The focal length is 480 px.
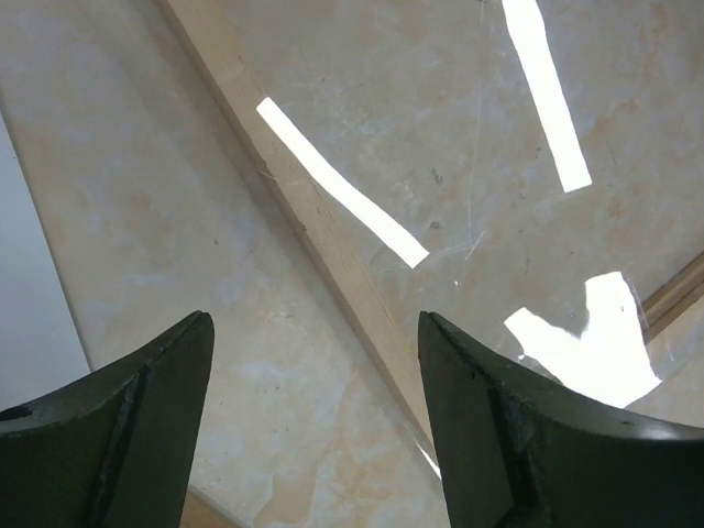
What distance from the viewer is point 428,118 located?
24.7cm

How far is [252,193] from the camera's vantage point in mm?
217

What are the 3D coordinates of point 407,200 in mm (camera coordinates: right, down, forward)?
(28, -33, 250)

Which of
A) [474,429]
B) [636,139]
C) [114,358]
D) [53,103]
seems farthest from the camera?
[636,139]

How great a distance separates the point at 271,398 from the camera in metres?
0.24

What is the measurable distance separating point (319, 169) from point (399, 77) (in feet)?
0.20

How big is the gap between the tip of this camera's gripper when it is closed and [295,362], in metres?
0.10

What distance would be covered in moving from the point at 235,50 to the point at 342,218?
91 mm

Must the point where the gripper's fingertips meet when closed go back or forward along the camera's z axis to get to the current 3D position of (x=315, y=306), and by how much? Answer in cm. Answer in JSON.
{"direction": "forward", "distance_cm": 9.0}

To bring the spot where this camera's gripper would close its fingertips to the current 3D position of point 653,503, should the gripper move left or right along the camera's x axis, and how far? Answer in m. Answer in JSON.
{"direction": "right", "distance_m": 0.045}

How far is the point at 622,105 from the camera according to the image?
11.68 inches

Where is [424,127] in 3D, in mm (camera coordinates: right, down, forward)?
(36, -70, 247)

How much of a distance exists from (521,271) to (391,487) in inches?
5.82

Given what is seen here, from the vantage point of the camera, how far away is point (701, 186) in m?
0.34

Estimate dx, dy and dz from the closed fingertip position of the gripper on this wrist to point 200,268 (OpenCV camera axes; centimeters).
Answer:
(-5.8, -1.7, 6.5)

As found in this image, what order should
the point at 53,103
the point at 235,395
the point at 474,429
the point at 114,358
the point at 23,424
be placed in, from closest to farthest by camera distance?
the point at 23,424 → the point at 474,429 → the point at 53,103 → the point at 114,358 → the point at 235,395

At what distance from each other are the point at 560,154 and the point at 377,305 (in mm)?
141

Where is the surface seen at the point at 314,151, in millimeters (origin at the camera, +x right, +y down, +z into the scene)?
(-19, -54, 226)

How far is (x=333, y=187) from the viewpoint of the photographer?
233 mm

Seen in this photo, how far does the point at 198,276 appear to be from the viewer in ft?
0.70

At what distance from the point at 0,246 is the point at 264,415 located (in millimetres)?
141

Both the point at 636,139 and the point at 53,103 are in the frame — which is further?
the point at 636,139

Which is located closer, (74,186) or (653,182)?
(74,186)

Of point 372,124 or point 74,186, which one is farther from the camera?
point 372,124

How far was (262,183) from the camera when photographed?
0.716ft

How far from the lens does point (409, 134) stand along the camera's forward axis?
0.801 feet

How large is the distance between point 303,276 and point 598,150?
0.647ft
